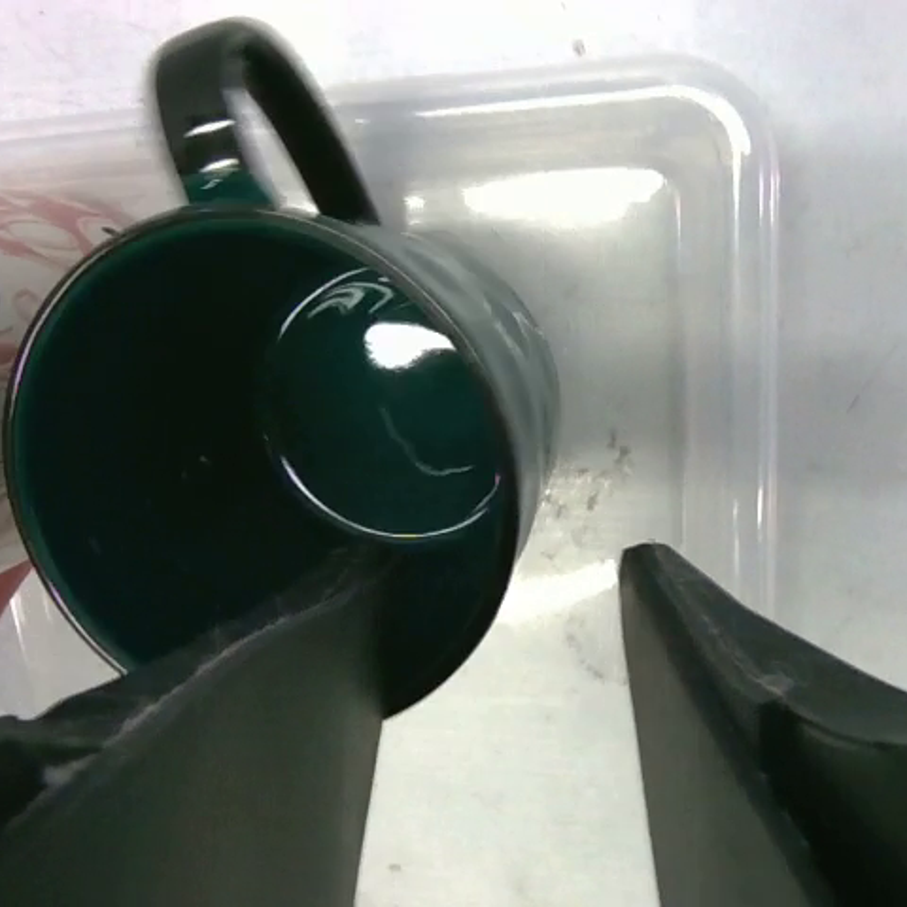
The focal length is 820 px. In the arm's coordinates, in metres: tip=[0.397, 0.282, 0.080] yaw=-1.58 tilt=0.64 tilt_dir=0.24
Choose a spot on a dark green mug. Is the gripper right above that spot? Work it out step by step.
Dark green mug: at (280, 405)
Where the gripper would land: (506, 552)
Offset right in the picture ~ -0.069 m
Offset up in the picture ~ 0.015 m
Picture right, in the arm's axes = (cos(yaw), sin(yaw)) = (cos(-1.58), sin(-1.58)) = (-0.009, -1.000)
Picture up, in the arm's axes = (-sin(yaw), cos(yaw)) = (1.000, -0.009)
Move = offset right * picture right + offset up * picture up = -0.069 * (-0.009, -1.000) + 0.015 * (1.000, -0.009) = (0.016, 0.069) m
New position = tip + move = (0.397, 0.282) + (0.016, 0.069) = (0.413, 0.351) m
Distance to move = sqrt(0.016**2 + 0.069**2) = 0.071 m
Lined up (within 0.02 m)? 0.071 >= 0.02, so no
